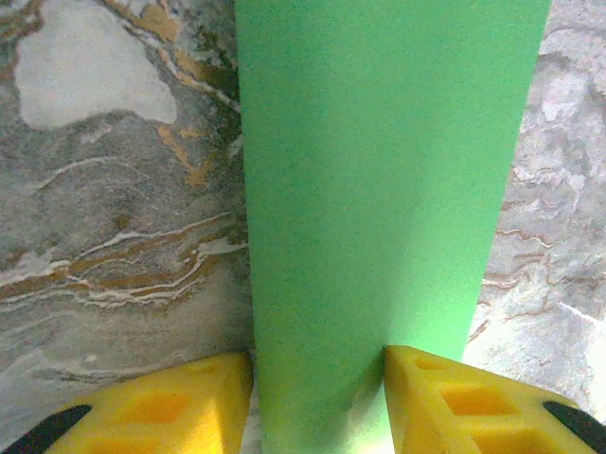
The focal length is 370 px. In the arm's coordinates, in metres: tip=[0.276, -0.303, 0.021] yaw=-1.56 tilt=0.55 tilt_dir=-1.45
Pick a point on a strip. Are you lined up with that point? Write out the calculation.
Strip: pixel (379, 189)
Where the gripper would land: (312, 367)
Error right in the image ≈ 0.015 m
Error up in the image ≈ 0.044 m
Image right, in the arm's axes = (cos(yaw), sin(yaw)) = (cos(-1.56), sin(-1.56)) = (0.011, -1.000)
Image up, in the arm's axes = (-sin(yaw), cos(yaw)) = (1.000, 0.011)
Move = error right × image right + error up × image up = 0.015 × (0.011, -1.000) + 0.044 × (1.000, 0.011) = (0.044, -0.015) m
Target = tip + move = (0.276, -0.303) + (0.044, -0.015) = (0.320, -0.318) m
Distance to move = √(0.044² + (-0.015)²) = 0.046 m
Lined up (within 0.02 m)? 0.046 ≥ 0.02, so no
